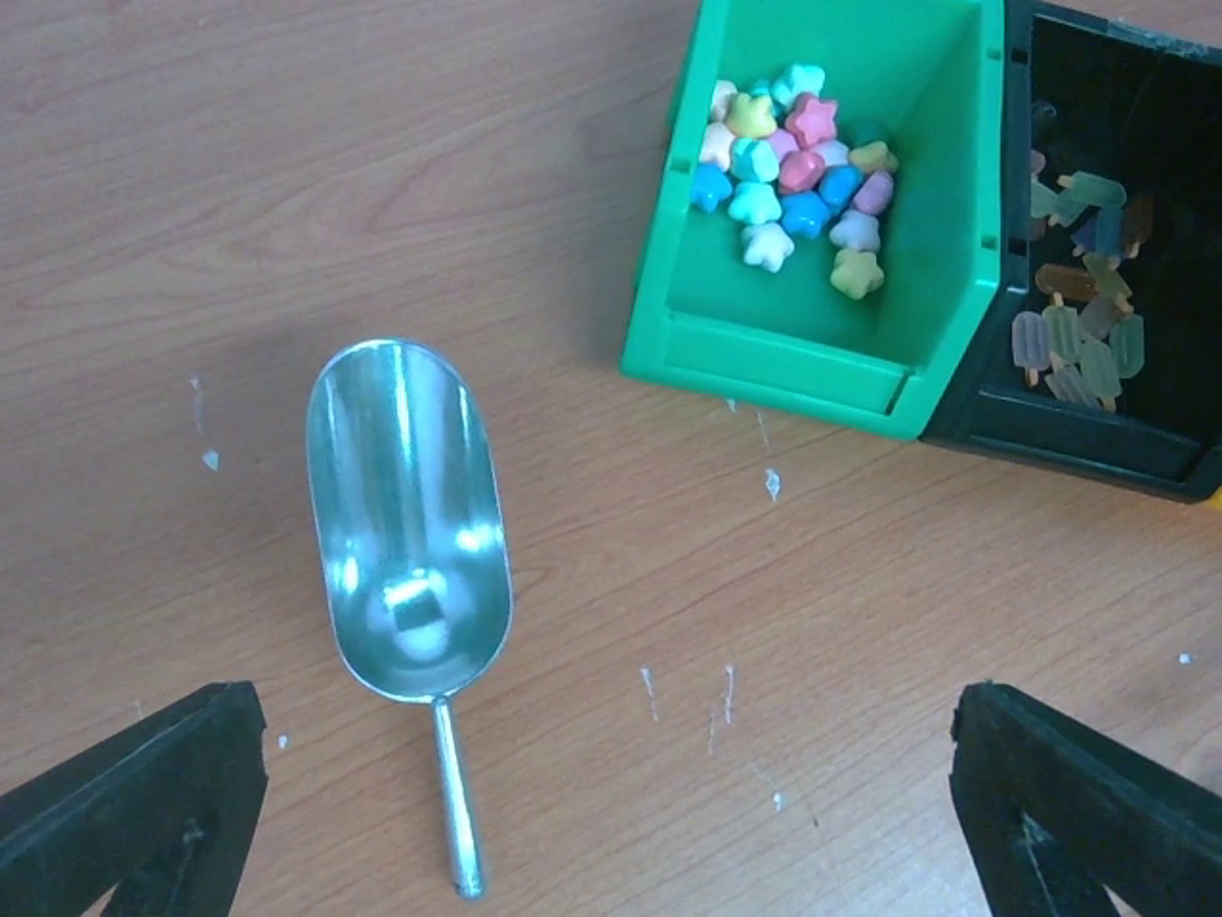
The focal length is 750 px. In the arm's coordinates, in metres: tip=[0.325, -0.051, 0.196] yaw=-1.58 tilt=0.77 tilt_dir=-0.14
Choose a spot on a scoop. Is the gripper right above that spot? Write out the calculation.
Scoop: at (405, 497)
Going straight down, the gripper lands at: (545, 722)
Gap right in the image ~ -0.050 m
Gap up in the image ~ 0.069 m
Image right, in the arm's axes = (cos(yaw), sin(yaw)) = (cos(-1.58), sin(-1.58)) = (-0.009, -1.000)
Image up, in the arm's axes = (-sin(yaw), cos(yaw)) = (1.000, -0.009)
Move = gap right * image right + gap up * image up = -0.050 * (-0.009, -1.000) + 0.069 * (1.000, -0.009) = (0.069, 0.049) m
Target = tip + move = (0.325, -0.051) + (0.069, 0.049) = (0.394, -0.002) m
Length of the move = sqrt(0.069**2 + 0.049**2) = 0.085 m
Lined up (within 0.02 m)? 0.085 >= 0.02, so no
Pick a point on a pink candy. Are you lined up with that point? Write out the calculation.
Pink candy: at (875, 195)
Going straight down, the gripper lands at: (545, 722)
Gap right in the image ~ 0.141 m
Gap up in the image ~ 0.223 m
Image right, in the arm's axes = (cos(yaw), sin(yaw)) = (cos(-1.58), sin(-1.58)) = (-0.009, -1.000)
Image up, in the arm's axes = (-sin(yaw), cos(yaw)) = (1.000, -0.009)
Move = gap right * image right + gap up * image up = 0.141 * (-0.009, -1.000) + 0.223 * (1.000, -0.009) = (0.222, -0.143) m
Target = tip + move = (0.325, -0.051) + (0.222, -0.143) = (0.547, -0.194) m
Length of the move = sqrt(0.222**2 + (-0.143)**2) = 0.264 m
Lined up (within 0.02 m)? 0.264 >= 0.02, so no
